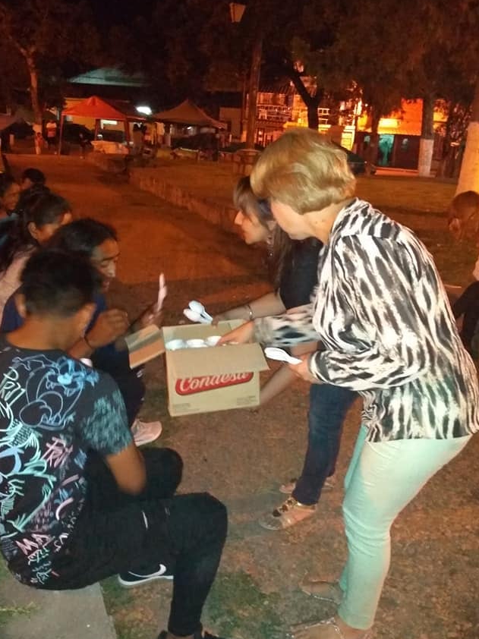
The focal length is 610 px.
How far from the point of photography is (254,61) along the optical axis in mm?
15962

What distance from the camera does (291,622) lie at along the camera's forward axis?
8.72 ft

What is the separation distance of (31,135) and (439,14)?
34634mm

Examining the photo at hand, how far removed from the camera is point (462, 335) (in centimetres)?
549

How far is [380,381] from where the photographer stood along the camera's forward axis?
1.85 meters

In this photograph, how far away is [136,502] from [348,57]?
1112cm

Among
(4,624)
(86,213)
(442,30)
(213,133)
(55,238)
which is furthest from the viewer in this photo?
(213,133)

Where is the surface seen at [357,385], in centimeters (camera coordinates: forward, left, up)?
(189, -36, -20)

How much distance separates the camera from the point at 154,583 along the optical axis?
2810mm

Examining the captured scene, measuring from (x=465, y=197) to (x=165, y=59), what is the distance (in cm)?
3166

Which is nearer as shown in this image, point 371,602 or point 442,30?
point 371,602

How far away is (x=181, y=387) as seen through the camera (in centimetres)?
273

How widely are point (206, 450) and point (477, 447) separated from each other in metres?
1.86

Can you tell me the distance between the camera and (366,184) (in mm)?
19700

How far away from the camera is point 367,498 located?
6.85 feet

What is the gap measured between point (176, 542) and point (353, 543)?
0.65 m

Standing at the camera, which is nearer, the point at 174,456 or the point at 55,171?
the point at 174,456

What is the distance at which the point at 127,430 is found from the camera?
6.45 feet

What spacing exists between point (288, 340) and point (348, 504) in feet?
2.46

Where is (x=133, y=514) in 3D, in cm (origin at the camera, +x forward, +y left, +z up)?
(206, 36, -66)

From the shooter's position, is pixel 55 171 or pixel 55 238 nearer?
pixel 55 238

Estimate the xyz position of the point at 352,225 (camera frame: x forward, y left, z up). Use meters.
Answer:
(1.81, -0.33, 0.27)

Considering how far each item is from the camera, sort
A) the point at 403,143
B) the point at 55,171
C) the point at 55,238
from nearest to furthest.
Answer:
the point at 55,238 → the point at 55,171 → the point at 403,143
